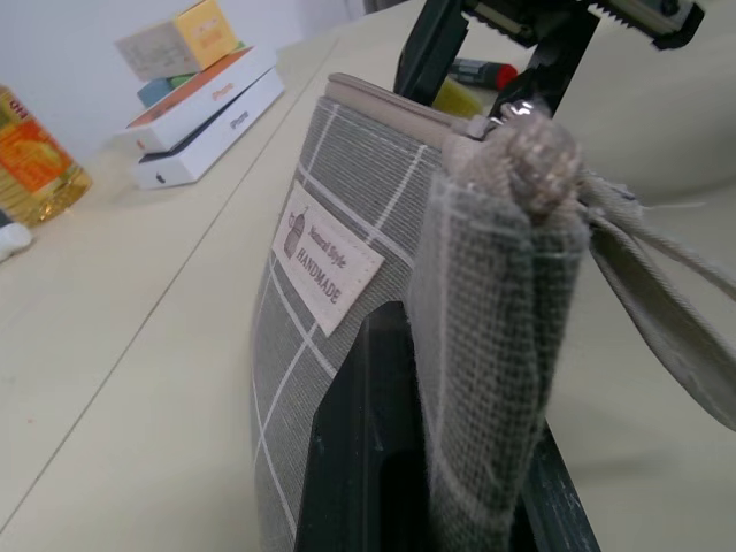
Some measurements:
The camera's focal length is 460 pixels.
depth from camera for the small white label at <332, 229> 12.7 cm
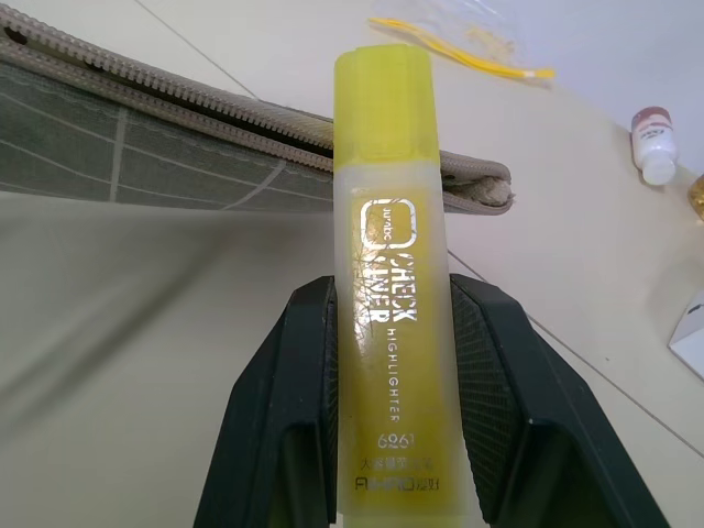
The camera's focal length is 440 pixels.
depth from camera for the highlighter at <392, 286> 8.7 cm
